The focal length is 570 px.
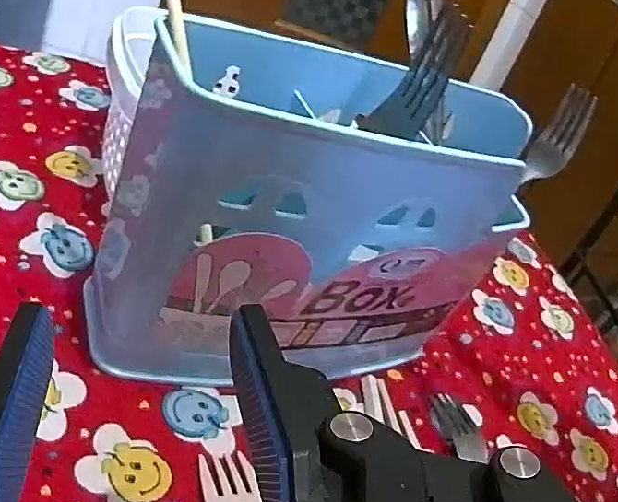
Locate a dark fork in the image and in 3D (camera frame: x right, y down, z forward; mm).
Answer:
(421,85), at (41, -54, 187)

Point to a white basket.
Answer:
(126, 94)

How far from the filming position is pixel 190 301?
0.210 m

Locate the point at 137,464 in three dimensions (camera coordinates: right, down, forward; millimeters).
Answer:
(-63, 88, 212)

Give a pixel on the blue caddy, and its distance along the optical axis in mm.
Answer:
(306, 223), 196 mm

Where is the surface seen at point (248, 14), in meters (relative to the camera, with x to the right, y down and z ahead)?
(-0.137, -0.605, 1.372)

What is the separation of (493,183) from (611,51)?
1039 millimetres

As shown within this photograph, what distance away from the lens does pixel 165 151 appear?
16.9cm

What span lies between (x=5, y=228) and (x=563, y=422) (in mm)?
362

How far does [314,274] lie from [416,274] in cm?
5.0

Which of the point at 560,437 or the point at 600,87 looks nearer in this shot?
the point at 560,437

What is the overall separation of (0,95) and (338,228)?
0.909 feet

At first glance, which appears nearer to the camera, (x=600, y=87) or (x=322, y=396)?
(x=322, y=396)

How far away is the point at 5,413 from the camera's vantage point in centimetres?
8.0

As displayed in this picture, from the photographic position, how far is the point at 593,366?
0.406 m

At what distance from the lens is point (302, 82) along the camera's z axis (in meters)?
0.231

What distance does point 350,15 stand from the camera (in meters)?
1.405

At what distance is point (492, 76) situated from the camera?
1496 millimetres

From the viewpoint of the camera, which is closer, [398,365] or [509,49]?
[398,365]

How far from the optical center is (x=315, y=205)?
0.191 m
